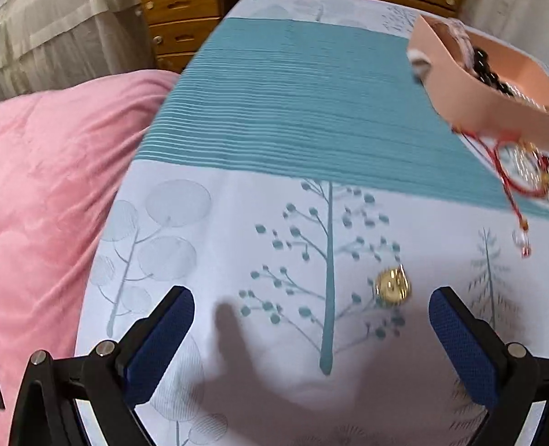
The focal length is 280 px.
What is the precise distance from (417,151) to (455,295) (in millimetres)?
120

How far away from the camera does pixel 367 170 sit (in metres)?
0.168

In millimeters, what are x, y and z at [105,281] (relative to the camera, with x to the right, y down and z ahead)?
(-101, 35, 143)

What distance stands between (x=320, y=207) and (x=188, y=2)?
3.443 feet

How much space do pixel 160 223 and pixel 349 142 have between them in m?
0.132

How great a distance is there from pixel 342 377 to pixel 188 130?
0.605ft

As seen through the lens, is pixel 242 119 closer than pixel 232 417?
No

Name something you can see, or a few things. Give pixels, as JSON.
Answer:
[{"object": "pink box", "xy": [493, 84]}, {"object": "pink quilt", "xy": [28, 220]}]

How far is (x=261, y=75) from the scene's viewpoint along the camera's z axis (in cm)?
21.6

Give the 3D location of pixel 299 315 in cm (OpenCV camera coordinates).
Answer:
(1.1, 4.5, 13.3)

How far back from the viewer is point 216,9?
2.574 feet

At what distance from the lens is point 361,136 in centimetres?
18.1

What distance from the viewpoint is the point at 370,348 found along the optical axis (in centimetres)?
12.2

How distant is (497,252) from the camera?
137 millimetres

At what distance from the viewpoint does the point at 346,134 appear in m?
0.182

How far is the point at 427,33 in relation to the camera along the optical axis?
0.185 meters

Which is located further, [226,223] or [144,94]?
[144,94]

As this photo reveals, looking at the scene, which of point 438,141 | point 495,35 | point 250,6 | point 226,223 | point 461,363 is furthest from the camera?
point 495,35
